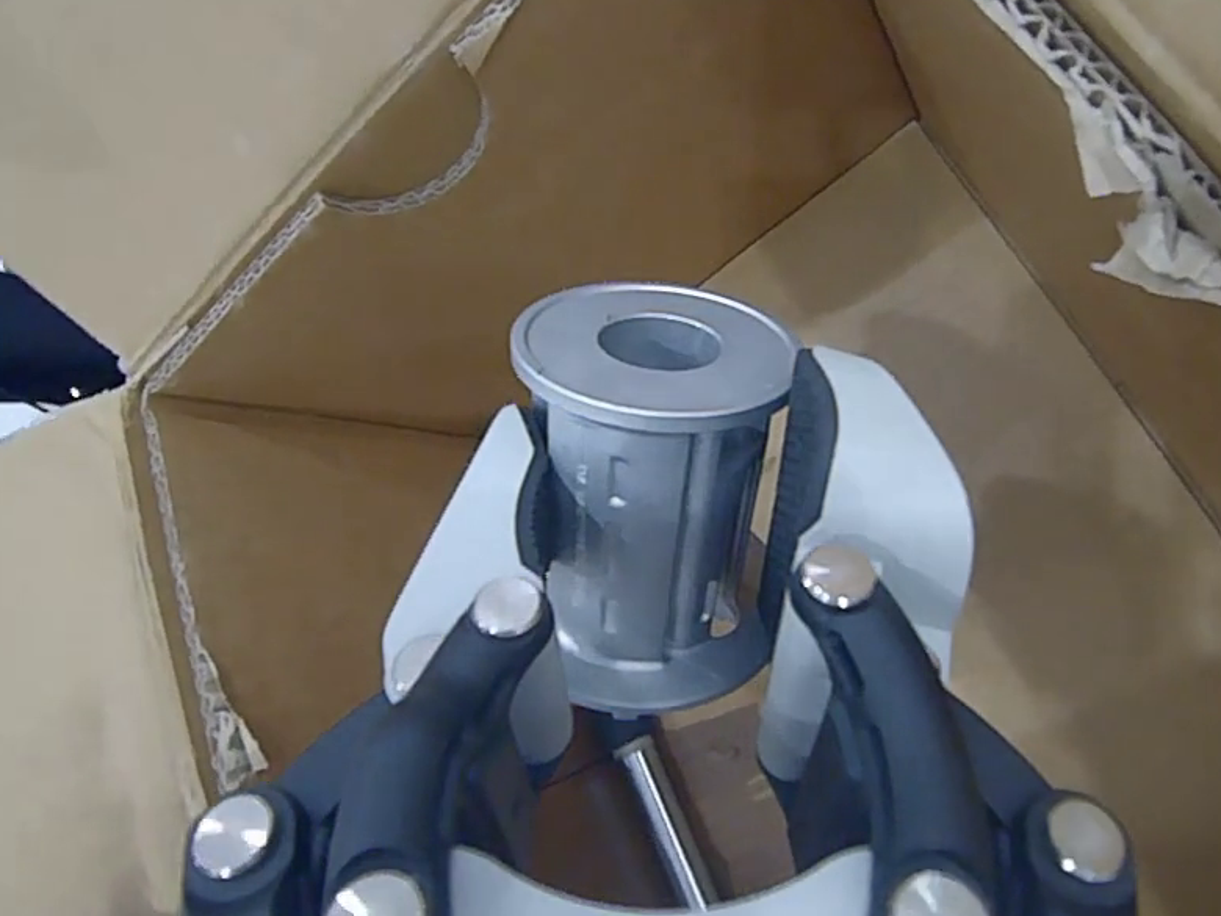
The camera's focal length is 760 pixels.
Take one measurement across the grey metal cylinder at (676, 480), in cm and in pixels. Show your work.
Physical size ≈ 7.0 cm
Opposite edges: (644, 284), (713, 697)
Size in the image = √((713 − 644)² + (697 − 284)²) = 419 px
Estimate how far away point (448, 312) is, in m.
0.247
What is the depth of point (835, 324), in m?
0.273
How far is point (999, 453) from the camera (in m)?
0.242
